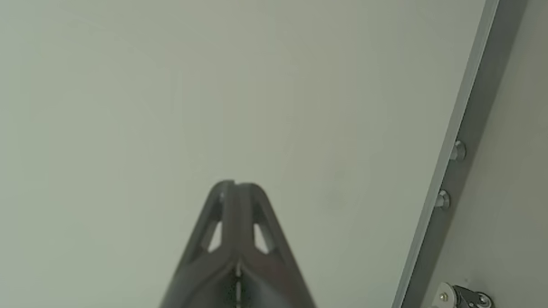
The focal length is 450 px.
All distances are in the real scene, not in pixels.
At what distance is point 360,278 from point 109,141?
54.6 centimetres

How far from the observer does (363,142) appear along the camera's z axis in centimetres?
73.5

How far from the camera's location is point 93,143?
0.65 meters

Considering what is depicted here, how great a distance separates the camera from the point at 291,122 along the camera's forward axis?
27.36 inches

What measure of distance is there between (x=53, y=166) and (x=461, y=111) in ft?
2.11

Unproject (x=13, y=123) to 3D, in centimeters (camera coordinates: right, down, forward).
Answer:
(-38.0, -4.5, 60.7)

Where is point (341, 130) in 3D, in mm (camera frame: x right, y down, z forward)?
(104, -36, 718)

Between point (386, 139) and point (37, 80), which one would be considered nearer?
point (37, 80)

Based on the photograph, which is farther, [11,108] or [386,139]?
[386,139]

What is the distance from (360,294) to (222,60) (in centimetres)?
55.6

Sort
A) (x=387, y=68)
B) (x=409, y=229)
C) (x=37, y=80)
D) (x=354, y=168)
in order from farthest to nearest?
(x=409, y=229)
(x=354, y=168)
(x=387, y=68)
(x=37, y=80)

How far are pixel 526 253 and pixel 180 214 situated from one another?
1.749 feet

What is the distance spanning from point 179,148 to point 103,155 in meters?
0.12

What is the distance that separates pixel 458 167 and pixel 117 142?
1.997 feet

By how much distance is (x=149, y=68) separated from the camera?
61.4 centimetres

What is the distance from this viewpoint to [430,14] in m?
0.65

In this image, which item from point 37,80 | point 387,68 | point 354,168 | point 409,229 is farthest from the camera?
point 409,229

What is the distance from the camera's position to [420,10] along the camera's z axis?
0.64m

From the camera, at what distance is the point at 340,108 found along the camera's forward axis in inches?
27.46

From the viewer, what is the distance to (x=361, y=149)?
0.74 metres

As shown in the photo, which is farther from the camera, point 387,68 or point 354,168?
point 354,168

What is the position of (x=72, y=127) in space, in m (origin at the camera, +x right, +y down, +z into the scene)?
(-0.299, -0.040, 0.630)

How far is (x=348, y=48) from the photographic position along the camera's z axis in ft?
2.14
